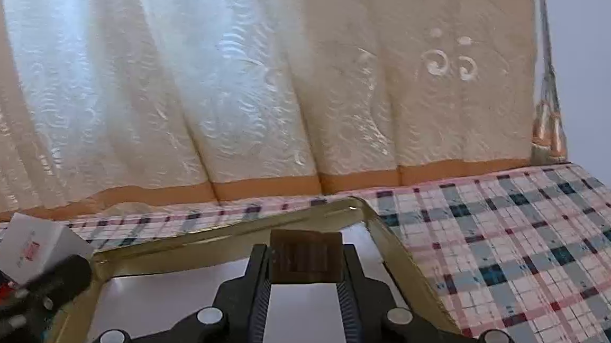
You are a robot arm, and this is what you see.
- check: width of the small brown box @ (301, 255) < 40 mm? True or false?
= True.
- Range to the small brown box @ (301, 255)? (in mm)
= 104
